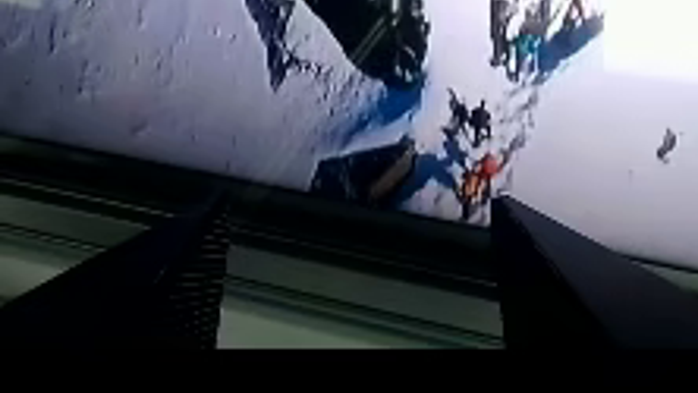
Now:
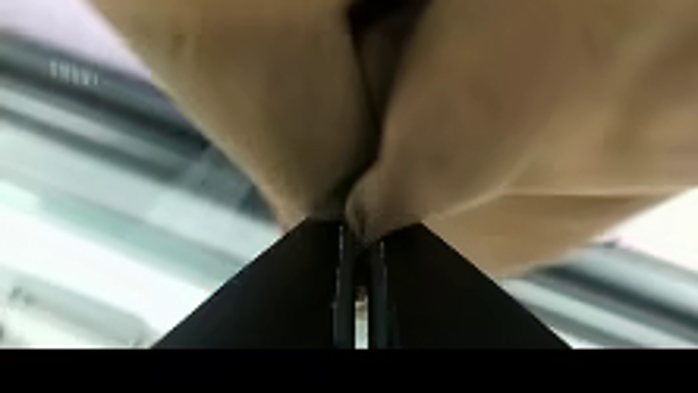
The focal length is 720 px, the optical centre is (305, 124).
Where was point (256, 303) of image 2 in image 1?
on the gripper
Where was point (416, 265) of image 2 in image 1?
on the gripper
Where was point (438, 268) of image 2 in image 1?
on the gripper
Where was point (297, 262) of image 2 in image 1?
on the gripper
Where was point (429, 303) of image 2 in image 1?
on the gripper
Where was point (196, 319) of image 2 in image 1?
on the gripper
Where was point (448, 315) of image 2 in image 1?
on the gripper
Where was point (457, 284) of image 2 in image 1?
on the gripper
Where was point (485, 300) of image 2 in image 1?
on the gripper
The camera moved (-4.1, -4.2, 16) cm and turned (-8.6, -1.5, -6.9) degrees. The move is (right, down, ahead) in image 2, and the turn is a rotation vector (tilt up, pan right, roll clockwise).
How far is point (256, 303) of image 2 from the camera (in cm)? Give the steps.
Same point in image 1: it moves with the camera, so can't triangulate
Estimated depth ≈ 11.4 cm
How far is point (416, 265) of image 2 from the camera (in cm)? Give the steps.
Same point in image 1: it moves with the camera, so can't triangulate
Estimated depth ≈ 13.1 cm
